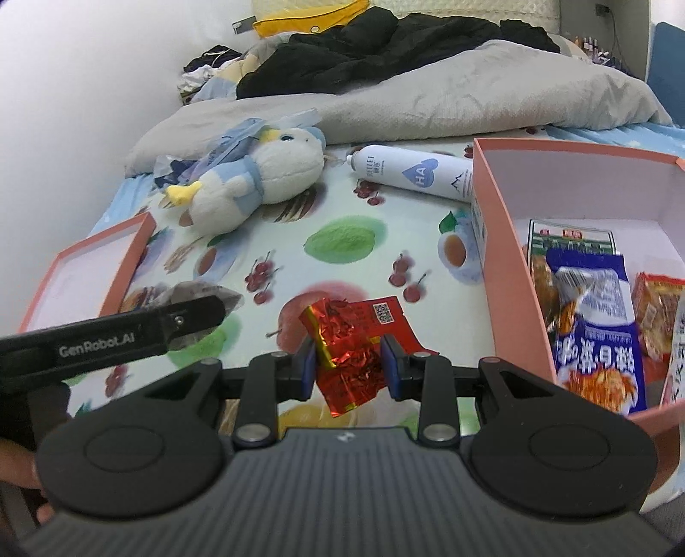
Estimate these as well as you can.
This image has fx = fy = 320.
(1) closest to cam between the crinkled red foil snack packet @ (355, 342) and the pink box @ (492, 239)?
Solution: The crinkled red foil snack packet
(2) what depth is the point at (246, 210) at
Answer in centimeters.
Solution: 44.2 cm
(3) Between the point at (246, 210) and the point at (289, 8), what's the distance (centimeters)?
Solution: 170.5 cm
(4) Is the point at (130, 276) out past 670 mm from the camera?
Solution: No
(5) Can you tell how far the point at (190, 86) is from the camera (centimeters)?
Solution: 147.8 cm
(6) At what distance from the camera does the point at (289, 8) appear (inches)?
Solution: 54.3 in
